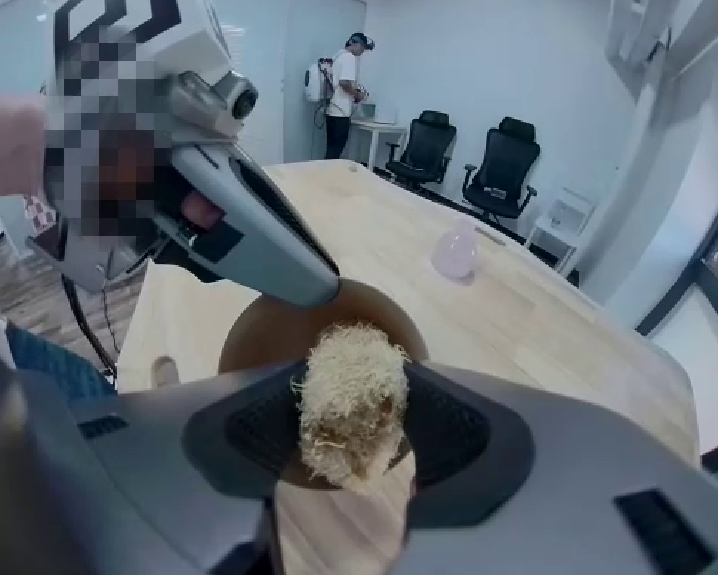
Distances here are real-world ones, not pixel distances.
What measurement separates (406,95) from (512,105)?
1248 millimetres

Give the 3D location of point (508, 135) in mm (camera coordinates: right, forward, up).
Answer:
(1370, 1491, 1317)

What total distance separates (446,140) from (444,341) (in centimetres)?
240.3

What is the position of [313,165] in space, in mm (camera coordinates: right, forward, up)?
(-179, 765, 467)

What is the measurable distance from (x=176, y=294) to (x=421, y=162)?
2.455 meters

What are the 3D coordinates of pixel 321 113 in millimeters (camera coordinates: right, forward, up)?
(-460, 2202, 2113)

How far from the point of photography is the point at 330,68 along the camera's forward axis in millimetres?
1584

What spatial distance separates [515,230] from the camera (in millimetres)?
1935

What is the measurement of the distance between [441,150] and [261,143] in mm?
1973

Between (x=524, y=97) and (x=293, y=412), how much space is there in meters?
2.579

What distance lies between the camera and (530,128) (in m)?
1.363

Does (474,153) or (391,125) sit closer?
(474,153)

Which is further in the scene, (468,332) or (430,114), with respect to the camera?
(430,114)

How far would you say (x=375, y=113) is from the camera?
234.1 centimetres

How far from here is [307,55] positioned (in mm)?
1629

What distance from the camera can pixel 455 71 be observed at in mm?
1535

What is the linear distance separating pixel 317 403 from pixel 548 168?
2.457 metres

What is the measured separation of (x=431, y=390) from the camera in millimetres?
77

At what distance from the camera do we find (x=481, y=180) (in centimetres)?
179.0

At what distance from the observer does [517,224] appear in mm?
1902

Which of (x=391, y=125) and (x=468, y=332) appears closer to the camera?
(x=468, y=332)

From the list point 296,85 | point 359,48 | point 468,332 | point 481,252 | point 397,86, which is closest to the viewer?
point 468,332

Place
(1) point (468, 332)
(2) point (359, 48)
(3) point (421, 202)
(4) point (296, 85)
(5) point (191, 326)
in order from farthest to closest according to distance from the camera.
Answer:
(4) point (296, 85) > (2) point (359, 48) > (3) point (421, 202) > (1) point (468, 332) > (5) point (191, 326)
